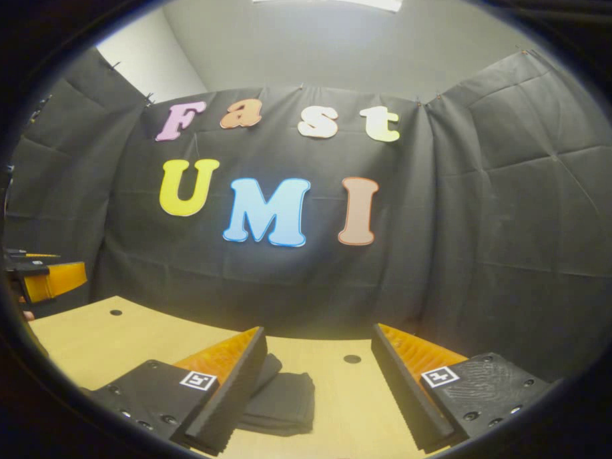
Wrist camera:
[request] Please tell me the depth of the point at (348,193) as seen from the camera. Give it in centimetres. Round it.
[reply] 86 centimetres.
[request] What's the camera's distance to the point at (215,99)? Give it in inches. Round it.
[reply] 39 inches.
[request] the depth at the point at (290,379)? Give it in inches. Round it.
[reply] 15 inches.
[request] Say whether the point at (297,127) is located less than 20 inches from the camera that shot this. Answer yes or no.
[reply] No.
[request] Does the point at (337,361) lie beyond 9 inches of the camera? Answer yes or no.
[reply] Yes.
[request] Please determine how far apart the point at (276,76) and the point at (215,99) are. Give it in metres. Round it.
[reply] 1.18 metres.
